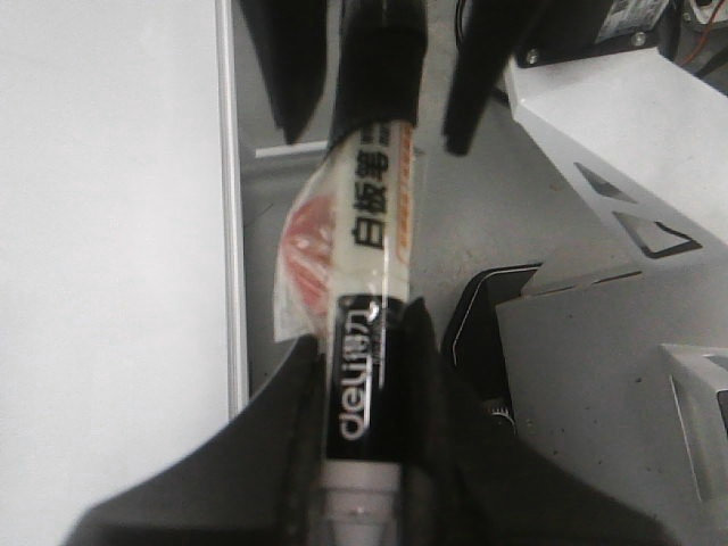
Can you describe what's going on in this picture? A whiteboard marker with a white and black barrel and Deli branding is close to the camera, between blurry dark shapes that look like gripper fingers. Behind it are a white surface on the left, a grey floor, and some white and grey equipment on the right. Something clear with a red patch shows behind the marker.
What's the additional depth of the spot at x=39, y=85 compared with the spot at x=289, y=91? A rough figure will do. The spot at x=39, y=85 sits 23 cm further back.
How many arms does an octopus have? Eight arms
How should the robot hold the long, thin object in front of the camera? Grip it firmly but gently around the middle of its barrel so it doesn't roll or slip.
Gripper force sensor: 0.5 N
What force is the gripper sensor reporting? The gripper force sensor reads 0.5 N.
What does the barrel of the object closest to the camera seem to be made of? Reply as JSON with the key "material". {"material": "plastic"}
